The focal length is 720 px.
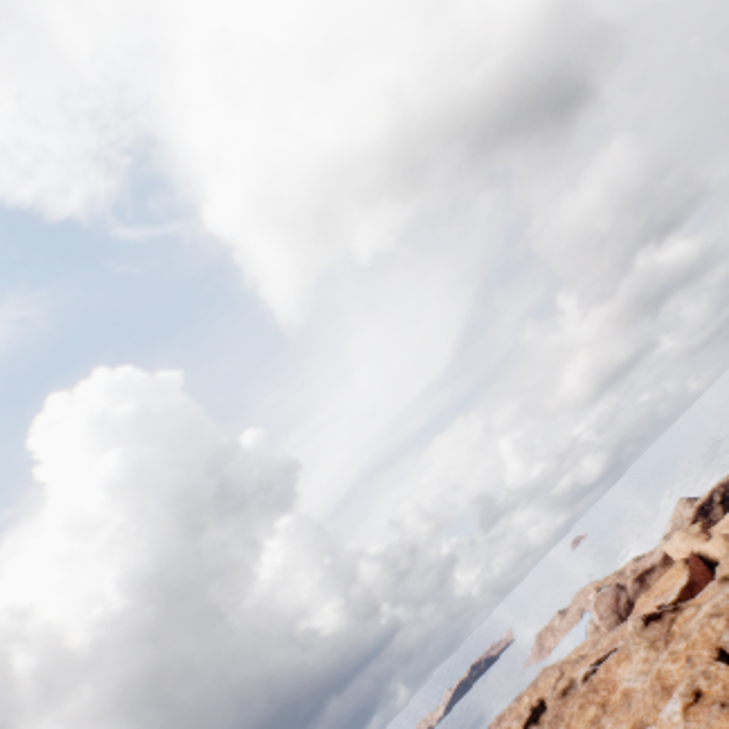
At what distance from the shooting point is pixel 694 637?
4260 cm

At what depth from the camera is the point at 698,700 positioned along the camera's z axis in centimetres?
3588

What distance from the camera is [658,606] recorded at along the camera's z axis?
69976 millimetres

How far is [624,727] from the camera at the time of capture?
4522 centimetres
